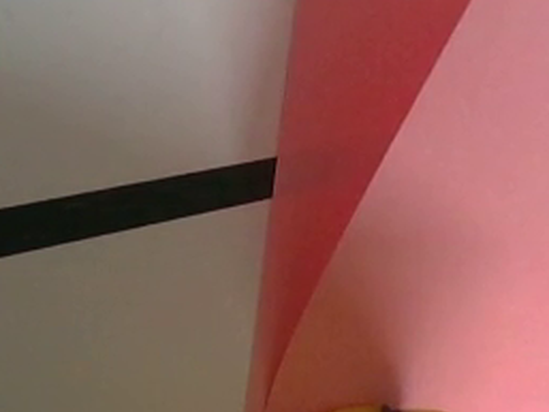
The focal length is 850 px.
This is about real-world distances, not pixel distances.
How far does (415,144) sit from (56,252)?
0.039 metres

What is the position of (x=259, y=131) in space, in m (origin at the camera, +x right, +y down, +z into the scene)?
(-0.001, -0.007, 0.082)

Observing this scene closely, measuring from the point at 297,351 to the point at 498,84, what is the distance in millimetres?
38

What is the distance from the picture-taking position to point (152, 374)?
81mm

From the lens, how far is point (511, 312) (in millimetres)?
101

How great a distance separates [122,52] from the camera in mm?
74

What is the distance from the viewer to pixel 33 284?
7.4 centimetres

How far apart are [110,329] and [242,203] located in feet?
0.054

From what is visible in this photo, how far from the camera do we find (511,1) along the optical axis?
94 millimetres

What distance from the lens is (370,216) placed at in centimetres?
9.0

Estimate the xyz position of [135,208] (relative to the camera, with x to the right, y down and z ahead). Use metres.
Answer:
(-0.012, 0.000, 0.077)

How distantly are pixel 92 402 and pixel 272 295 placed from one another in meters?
0.019

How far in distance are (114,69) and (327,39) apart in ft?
0.072

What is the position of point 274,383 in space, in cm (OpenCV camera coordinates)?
(0.0, 1.8, 8.9)

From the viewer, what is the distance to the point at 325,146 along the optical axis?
86mm

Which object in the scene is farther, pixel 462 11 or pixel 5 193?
pixel 462 11

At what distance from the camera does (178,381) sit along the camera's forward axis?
0.272 ft

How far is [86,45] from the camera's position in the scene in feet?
0.237

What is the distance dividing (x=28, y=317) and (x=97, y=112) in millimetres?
18

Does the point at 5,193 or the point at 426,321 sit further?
the point at 426,321
